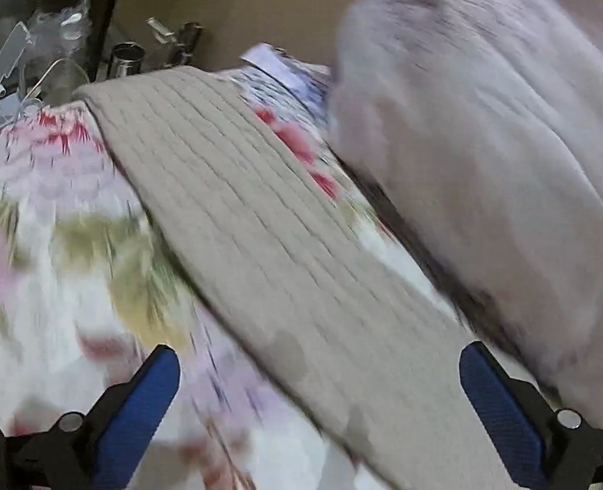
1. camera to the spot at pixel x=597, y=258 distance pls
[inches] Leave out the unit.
6.4
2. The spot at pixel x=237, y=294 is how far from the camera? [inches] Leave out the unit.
6.4
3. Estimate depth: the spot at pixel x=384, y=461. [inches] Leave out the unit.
6.1
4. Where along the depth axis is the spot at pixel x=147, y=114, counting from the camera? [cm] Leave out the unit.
18.0
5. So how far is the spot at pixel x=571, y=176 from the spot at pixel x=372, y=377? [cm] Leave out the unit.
16.5
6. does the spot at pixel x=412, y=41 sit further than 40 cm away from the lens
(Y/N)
N
